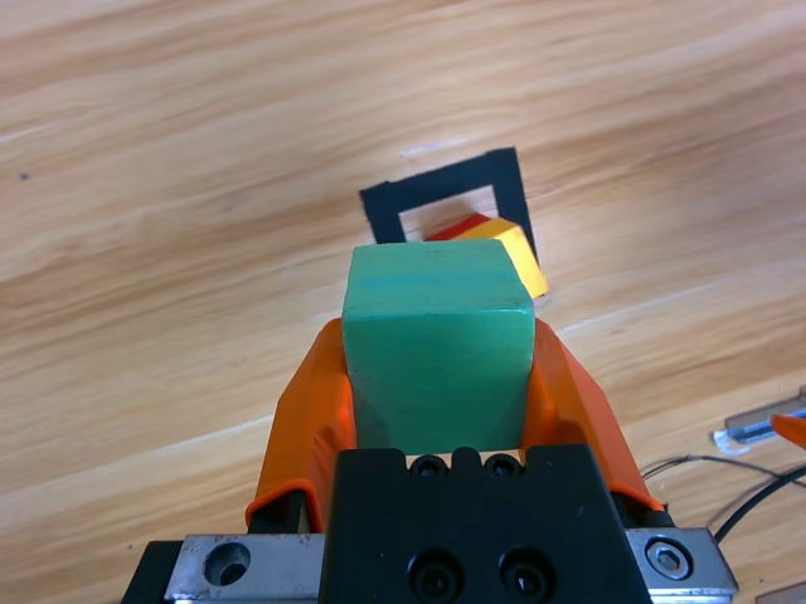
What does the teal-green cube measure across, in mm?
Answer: 42
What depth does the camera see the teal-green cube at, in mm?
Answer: 108
